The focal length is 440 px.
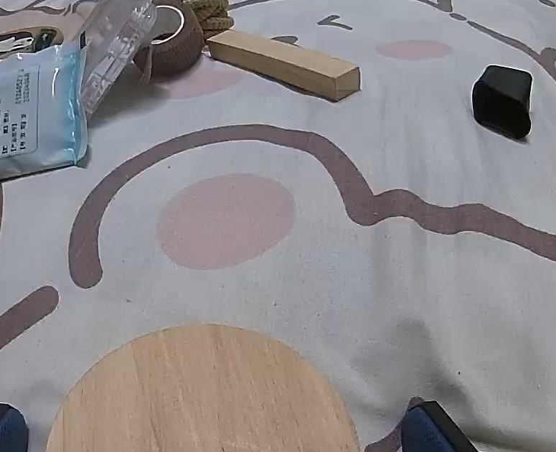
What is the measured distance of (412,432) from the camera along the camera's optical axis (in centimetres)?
8.8

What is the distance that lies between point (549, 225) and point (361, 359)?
9.0 cm

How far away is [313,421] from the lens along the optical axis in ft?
0.267

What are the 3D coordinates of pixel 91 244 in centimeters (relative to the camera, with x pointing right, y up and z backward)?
(-6.1, -0.5, -13.8)

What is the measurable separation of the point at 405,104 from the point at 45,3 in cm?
38.4

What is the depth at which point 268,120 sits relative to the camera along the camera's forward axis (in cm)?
18.2

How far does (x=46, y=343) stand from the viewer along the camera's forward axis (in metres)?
0.110

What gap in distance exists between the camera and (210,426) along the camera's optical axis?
81 mm

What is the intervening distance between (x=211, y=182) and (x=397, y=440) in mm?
105

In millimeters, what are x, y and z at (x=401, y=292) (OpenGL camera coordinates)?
(34, -17, -118)

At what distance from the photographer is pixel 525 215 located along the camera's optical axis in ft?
0.458

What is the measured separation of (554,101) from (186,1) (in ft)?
0.691

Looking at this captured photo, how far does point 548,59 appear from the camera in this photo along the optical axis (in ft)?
0.775

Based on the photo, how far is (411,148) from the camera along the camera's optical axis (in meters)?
0.164

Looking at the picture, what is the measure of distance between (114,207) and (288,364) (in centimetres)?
9.2

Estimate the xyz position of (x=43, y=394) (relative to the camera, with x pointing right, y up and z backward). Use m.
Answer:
(-0.061, -0.044, -0.099)

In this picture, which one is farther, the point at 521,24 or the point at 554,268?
the point at 521,24

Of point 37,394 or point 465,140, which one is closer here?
point 37,394

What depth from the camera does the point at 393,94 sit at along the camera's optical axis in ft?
0.634

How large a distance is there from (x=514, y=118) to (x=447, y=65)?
2.41 inches

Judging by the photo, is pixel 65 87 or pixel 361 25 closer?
pixel 65 87

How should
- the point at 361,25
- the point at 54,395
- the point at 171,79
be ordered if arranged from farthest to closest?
the point at 361,25
the point at 171,79
the point at 54,395

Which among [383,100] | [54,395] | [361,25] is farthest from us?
[361,25]
